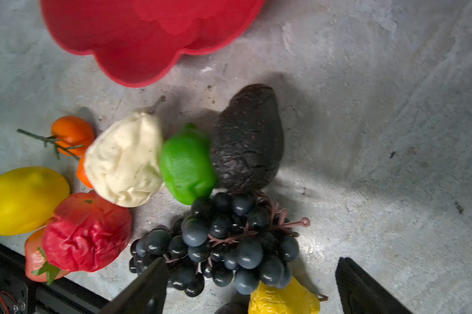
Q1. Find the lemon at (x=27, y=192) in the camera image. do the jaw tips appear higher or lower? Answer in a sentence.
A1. The jaw tips are lower in the camera image.

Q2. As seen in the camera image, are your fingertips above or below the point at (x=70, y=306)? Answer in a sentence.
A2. In the camera image, the fingertips are above the point at (x=70, y=306).

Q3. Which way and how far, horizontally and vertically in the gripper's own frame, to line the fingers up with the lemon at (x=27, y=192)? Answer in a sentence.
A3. It's 23.5 centimeters left and 3.1 centimeters down in the gripper's frame.

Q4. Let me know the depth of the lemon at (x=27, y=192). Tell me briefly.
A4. 20.0 centimeters.

